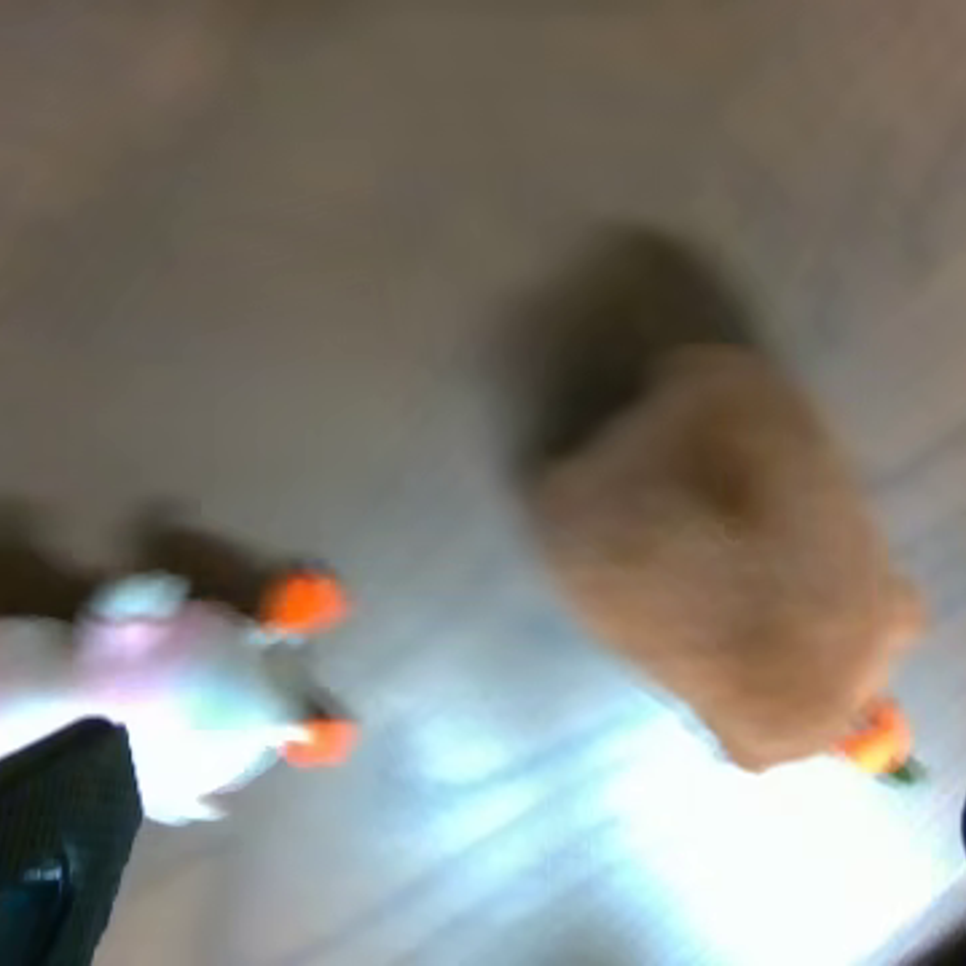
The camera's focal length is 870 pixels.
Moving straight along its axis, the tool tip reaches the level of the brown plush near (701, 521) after ten centimetres.
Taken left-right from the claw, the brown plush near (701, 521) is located four centimetres to the right.
